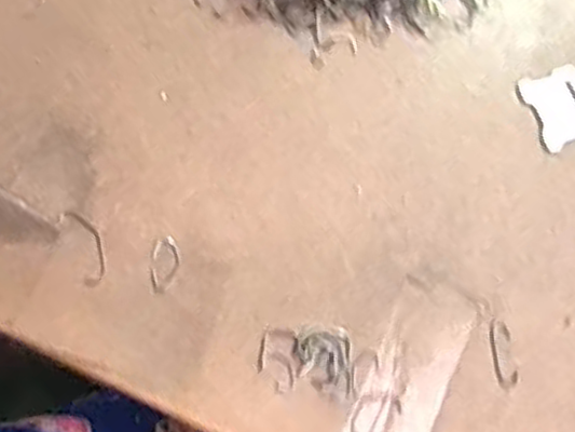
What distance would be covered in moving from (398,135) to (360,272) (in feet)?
0.317

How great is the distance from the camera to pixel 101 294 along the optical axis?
0.460 meters

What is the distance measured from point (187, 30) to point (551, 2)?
0.260 m

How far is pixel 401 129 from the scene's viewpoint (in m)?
0.508

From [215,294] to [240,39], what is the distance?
0.176 m

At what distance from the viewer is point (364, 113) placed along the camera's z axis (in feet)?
1.669

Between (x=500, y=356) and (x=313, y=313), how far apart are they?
114mm

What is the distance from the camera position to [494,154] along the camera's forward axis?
0.512m

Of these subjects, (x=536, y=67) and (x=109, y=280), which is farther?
(x=536, y=67)

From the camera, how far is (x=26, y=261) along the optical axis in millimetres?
458

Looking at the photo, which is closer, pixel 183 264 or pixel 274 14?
pixel 183 264

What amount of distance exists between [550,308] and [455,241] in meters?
0.069

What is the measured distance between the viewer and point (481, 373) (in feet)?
1.538

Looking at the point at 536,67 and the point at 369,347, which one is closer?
the point at 369,347

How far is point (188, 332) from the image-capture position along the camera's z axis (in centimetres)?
45.8

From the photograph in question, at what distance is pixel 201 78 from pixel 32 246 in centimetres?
15.4

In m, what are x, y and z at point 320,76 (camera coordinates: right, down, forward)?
(0.021, -0.095, 0.513)

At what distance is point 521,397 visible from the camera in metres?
0.468

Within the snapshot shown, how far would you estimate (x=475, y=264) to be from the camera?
1.601 ft

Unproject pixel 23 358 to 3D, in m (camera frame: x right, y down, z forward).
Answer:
(-0.436, 0.231, 1.244)

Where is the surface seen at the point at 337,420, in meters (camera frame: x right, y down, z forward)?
(0.027, 0.117, 0.450)
